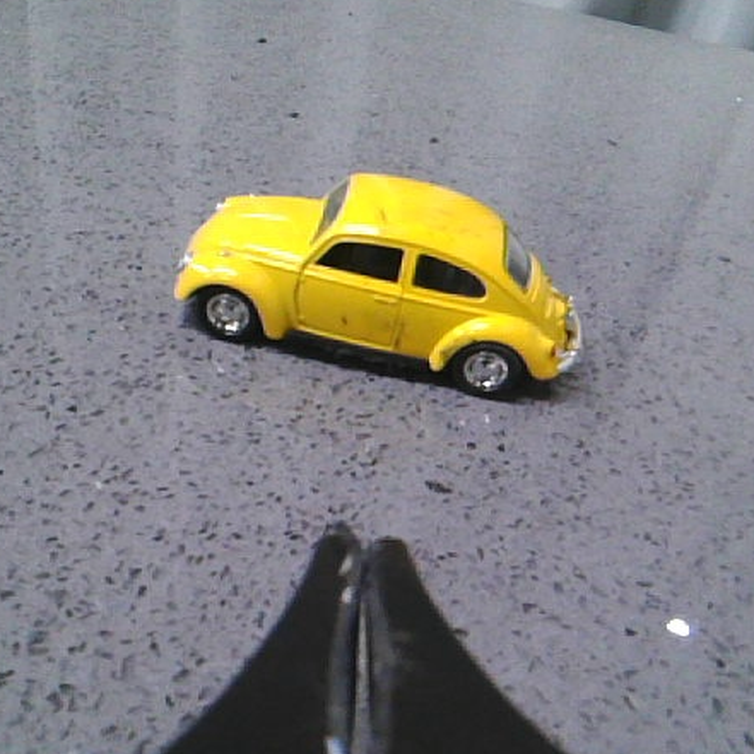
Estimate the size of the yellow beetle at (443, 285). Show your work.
True span ≈ 10.3 cm
Endpoints: (197, 232), (576, 315)
Span in pixels = √((576 − 197)² + (315 − 232)²) = 388 px
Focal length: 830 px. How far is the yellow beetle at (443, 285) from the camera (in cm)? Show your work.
Depth = focal length × true span / span in pixels = 830 × 10.3 / 388 = 22.0 cm
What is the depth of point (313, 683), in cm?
7.7
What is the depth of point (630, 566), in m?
0.182
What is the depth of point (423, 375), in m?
0.224
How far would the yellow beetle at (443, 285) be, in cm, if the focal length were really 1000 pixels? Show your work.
Depth = focal length × true span / span in pixels = 1000 × 10.3 / 388 = 26.5 cm
